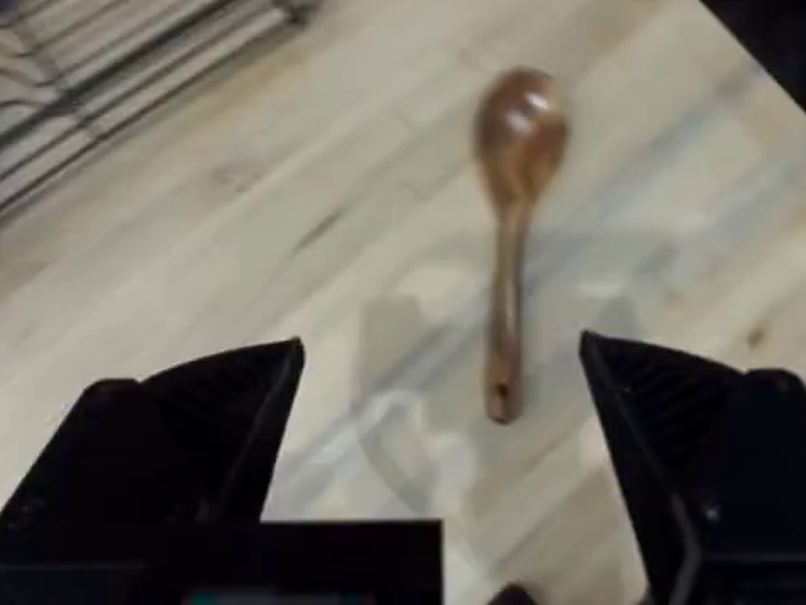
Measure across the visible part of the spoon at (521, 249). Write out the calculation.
Physical span ≈ 23.7 cm
Endpoints: (521, 68), (521, 402)
Span in the image = 402 − 68 = 334 px
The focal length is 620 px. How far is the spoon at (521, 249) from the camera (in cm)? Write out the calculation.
Distance from the camera = focal length × physical span / span in the image = 620 × 23.7 / 334 = 44.0 cm
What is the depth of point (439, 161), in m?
0.460
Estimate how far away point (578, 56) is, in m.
0.476
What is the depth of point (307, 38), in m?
0.470
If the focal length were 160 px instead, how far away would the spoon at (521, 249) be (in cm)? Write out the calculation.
Distance from the camera = focal length × physical span / span in the image = 160 × 23.7 / 334 = 11.4 cm
